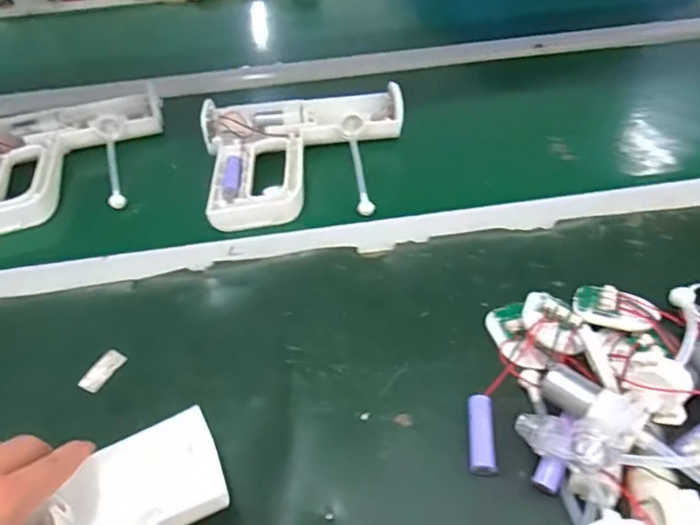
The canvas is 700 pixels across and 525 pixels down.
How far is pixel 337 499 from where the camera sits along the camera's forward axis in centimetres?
34.3

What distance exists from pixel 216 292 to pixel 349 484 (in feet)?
0.638

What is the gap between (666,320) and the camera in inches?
16.23

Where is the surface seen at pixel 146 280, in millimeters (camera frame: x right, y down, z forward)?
(-173, 16, 474)

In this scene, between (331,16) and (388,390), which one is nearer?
(388,390)

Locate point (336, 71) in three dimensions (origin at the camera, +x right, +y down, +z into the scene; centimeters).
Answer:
(-1.9, -27.3, 80.2)

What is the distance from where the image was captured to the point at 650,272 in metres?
0.456

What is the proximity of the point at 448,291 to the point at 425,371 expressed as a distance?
0.261 ft

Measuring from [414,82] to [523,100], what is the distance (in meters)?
0.193

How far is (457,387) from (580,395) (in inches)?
3.43

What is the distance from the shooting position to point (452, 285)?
461 millimetres

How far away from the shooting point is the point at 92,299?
1.494ft

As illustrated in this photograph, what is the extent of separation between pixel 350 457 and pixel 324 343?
0.290 feet

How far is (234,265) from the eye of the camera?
18.71 inches

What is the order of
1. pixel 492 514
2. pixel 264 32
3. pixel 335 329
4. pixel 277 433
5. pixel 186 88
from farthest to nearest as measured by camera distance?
pixel 264 32, pixel 186 88, pixel 335 329, pixel 277 433, pixel 492 514

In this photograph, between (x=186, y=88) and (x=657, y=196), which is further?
(x=186, y=88)

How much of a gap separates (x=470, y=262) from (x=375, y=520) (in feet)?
0.744

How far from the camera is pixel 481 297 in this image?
453 mm

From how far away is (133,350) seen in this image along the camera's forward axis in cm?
43.1

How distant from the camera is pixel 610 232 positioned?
48.9 centimetres

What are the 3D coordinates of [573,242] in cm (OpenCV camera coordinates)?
(19.3, -1.7, 48.0)

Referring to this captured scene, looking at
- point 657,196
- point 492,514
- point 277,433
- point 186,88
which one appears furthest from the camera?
point 186,88

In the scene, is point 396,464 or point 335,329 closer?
point 396,464
